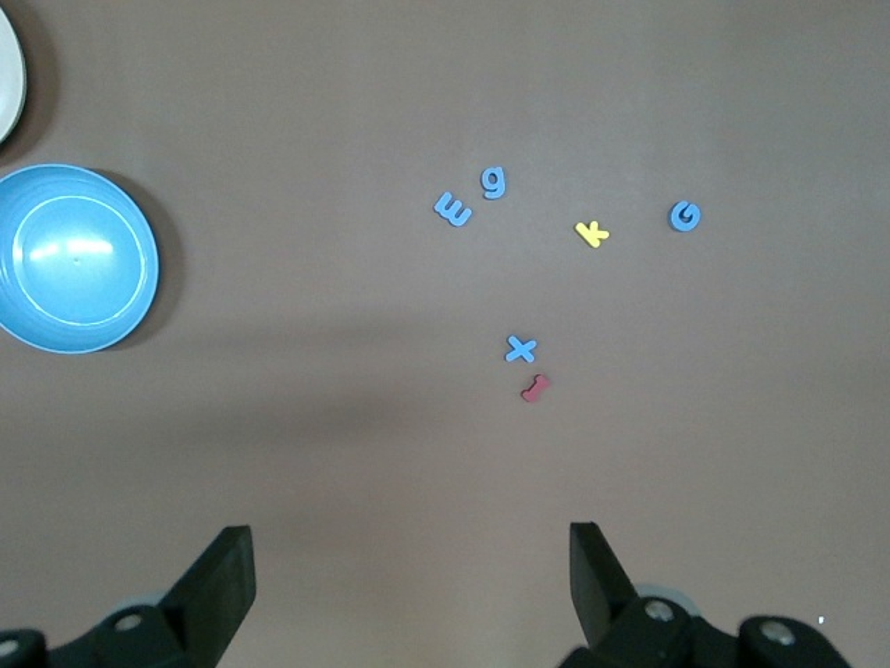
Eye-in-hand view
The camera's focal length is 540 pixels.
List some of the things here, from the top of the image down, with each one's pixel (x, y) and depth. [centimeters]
- blue letter: [492, 178]; 57.8 cm
- blue letter: [451, 213]; 58.1 cm
- blue letter: [684, 216]; 58.5 cm
- blue plate: [79, 266]; 57.8 cm

